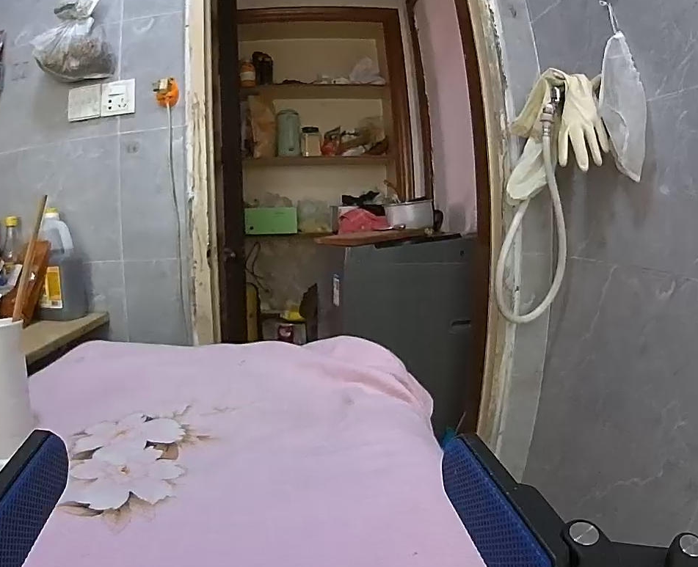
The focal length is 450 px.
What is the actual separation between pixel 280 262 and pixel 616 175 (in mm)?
1790

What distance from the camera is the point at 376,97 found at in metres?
2.281

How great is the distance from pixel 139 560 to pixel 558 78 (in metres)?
1.017

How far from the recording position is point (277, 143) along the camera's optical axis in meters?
2.199

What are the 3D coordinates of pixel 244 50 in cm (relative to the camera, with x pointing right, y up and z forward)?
(-50.6, 126.4, 216.2)

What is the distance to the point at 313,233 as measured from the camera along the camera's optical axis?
7.225ft

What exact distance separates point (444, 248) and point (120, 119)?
100.6 centimetres

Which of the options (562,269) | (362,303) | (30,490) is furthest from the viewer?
(362,303)

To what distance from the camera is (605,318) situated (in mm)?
818

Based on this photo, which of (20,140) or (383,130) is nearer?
(20,140)

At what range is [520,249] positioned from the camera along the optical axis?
40.49 inches

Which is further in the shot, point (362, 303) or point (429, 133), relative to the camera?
point (429, 133)

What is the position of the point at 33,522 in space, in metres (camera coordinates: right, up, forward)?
(-0.067, -0.054, 0.071)

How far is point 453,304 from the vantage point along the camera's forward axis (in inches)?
56.92

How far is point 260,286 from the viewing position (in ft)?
7.508

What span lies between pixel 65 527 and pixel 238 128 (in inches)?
73.83

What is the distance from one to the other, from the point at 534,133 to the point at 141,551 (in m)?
0.999

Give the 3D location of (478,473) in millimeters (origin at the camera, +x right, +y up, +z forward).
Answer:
(32, -43, 95)

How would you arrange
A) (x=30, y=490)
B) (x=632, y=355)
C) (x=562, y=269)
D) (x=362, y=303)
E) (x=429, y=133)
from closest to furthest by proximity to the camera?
1. (x=30, y=490)
2. (x=632, y=355)
3. (x=562, y=269)
4. (x=362, y=303)
5. (x=429, y=133)

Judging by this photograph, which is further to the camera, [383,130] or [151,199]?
[383,130]

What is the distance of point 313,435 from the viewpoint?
15.35 inches

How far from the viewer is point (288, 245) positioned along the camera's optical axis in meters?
2.302

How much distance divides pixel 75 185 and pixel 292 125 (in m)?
1.479
